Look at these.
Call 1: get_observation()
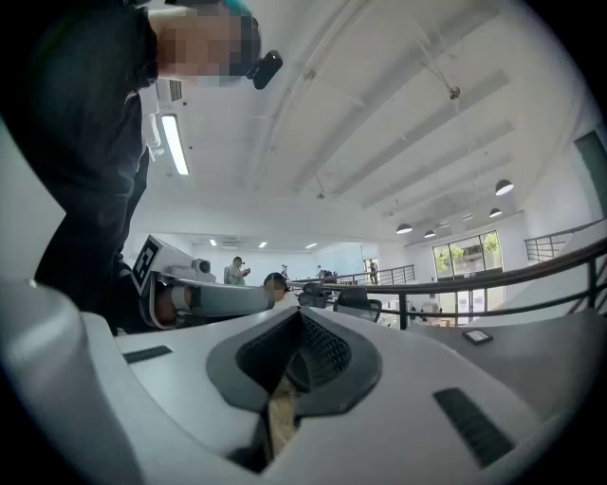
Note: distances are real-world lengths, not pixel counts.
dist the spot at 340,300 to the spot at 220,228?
~293 cm

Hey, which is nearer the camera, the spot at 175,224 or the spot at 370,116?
Going with the spot at 370,116.

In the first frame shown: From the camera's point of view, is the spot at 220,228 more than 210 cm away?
Yes

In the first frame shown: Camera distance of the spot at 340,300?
Estimated at 137 cm.

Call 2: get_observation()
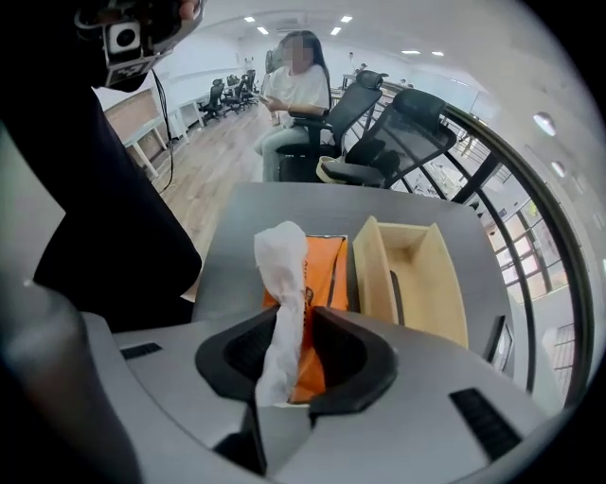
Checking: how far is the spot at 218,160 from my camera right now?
Looks like 169 cm.

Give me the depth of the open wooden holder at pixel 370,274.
It's roughly 17 cm from the lens.

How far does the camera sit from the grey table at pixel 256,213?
Its depth is about 27 cm.

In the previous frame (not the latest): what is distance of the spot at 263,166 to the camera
About 274 cm from the camera.

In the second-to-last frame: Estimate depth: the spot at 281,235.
Approximately 369 cm.

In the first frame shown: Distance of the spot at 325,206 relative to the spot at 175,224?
410 cm

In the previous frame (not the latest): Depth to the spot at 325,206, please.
Depth: 446 cm.

